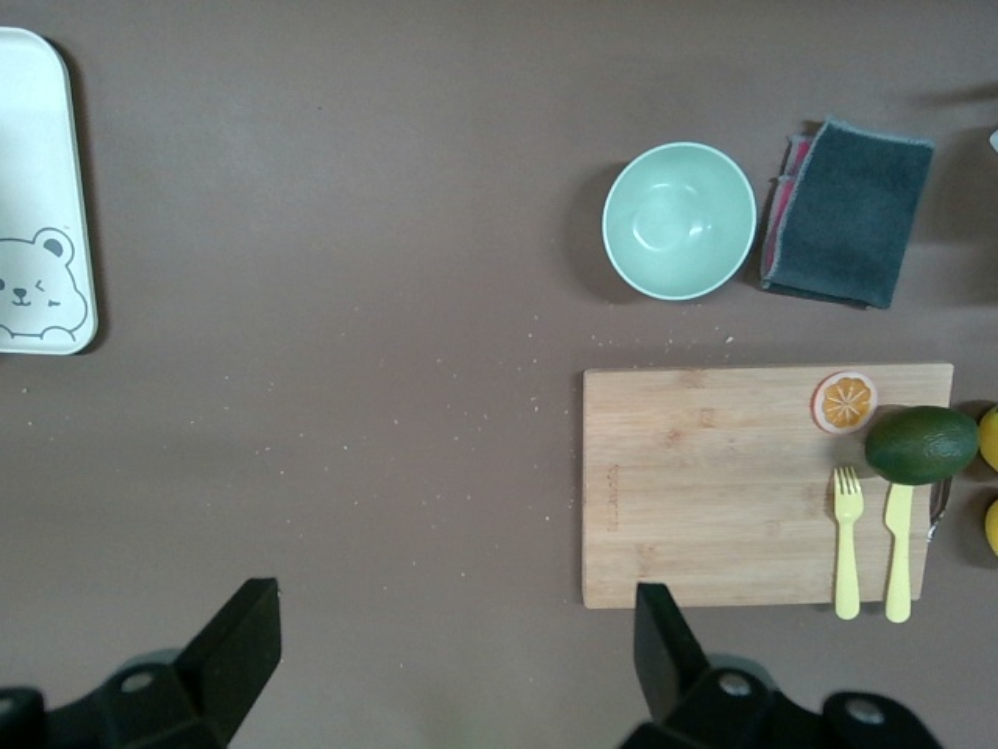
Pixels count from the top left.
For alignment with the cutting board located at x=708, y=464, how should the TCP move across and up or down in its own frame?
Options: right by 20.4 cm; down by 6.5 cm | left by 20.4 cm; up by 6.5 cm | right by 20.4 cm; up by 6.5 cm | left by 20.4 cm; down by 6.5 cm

right by 20.4 cm; down by 6.5 cm

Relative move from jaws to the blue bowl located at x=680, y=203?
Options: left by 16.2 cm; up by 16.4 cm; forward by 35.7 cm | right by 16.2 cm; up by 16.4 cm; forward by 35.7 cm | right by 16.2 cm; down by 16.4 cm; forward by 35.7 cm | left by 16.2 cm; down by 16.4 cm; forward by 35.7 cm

right by 16.2 cm; up by 16.4 cm; forward by 35.7 cm

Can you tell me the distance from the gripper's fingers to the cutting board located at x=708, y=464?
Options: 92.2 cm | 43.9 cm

43.9 cm

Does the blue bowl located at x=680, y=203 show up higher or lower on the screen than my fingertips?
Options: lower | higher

higher

